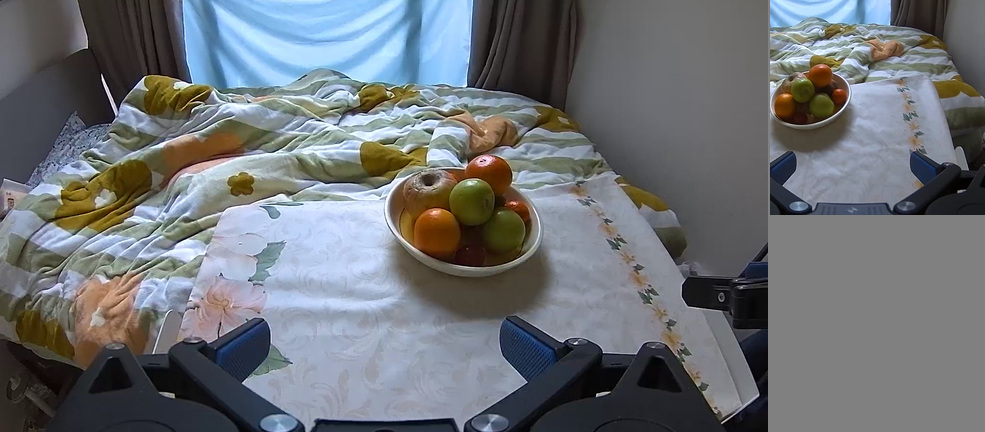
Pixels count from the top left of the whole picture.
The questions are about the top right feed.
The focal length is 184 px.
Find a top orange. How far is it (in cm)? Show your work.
Pixel: (820, 75)
Endpoints: (813, 66), (828, 84)
Apparent size = √((828 − 813)² + (84 − 66)²) = 23 px
True size ≈ 5.2 cm
Distance from the camera = focal length × true size ÷ apparent size = 184 × 5.2 ÷ 23 = 41.6 cm
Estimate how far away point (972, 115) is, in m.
0.535
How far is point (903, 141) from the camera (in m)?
0.358
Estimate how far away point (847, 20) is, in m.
1.485
